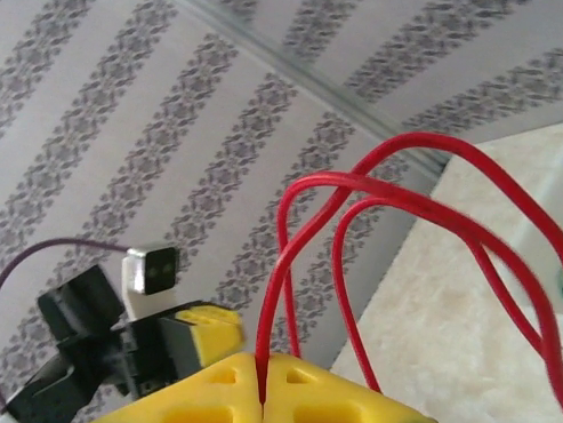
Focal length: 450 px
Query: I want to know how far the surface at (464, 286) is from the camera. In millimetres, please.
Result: Somewhere near 589 mm.
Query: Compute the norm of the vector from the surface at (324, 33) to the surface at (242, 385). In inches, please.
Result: Somewhere around 28.2 in.
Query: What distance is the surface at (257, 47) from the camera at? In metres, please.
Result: It's roughly 0.841 m from the lens.
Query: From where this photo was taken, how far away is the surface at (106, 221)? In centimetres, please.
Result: Roughly 80.5 cm.
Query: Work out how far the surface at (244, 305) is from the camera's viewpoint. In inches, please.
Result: Depth: 33.5 in.
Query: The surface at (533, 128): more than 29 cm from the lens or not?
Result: Yes
